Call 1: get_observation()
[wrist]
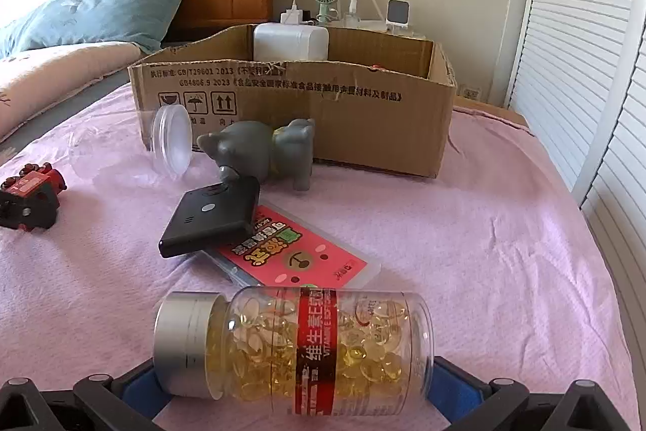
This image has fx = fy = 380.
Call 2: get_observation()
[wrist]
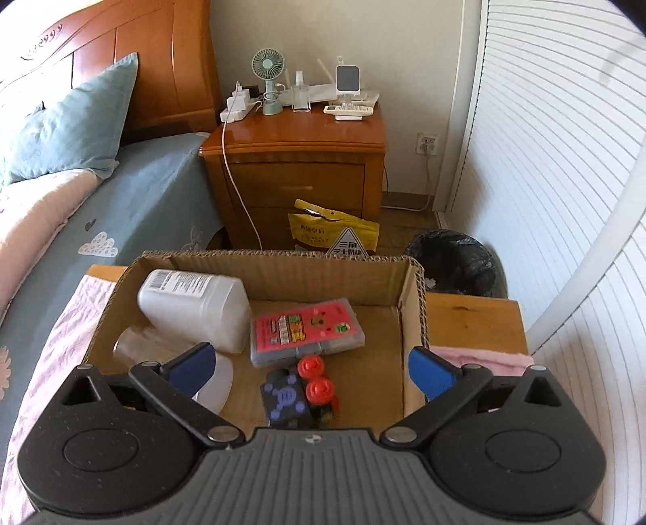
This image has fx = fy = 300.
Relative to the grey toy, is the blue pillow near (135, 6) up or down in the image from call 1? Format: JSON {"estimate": "up"}
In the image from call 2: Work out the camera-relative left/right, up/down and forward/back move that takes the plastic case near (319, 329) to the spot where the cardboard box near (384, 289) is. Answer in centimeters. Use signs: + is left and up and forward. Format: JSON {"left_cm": -5.5, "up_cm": 3.1, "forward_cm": 1.4}
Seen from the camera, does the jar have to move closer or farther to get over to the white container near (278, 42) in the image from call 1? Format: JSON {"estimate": "farther"}
